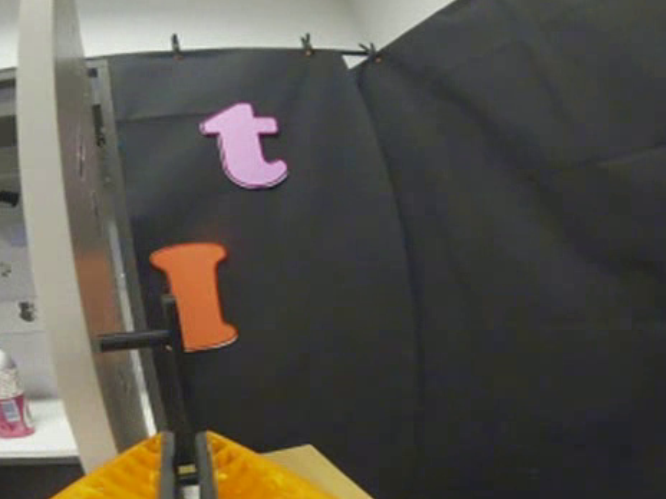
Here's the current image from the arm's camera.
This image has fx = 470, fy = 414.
The distance from the camera to pixel (x=249, y=66) is 1.30 meters.
The photo places pixel (x=381, y=380) at a depth of 1.32 meters.
A straight line from pixel (x=244, y=364) to pixel (x=511, y=399) would be 0.73 meters long.
Looking through the camera, pixel (x=365, y=188) is about 1.37 meters away.
The range from the camera to pixel (x=554, y=257) is 1.06 meters.
The estimated depth of pixel (x=511, y=399) from the camera is 1.16 meters.
In this image, the depth of pixel (x=416, y=72) is roughly 1.31 meters.
Pixel (x=244, y=364) is at a depth of 1.16 meters.
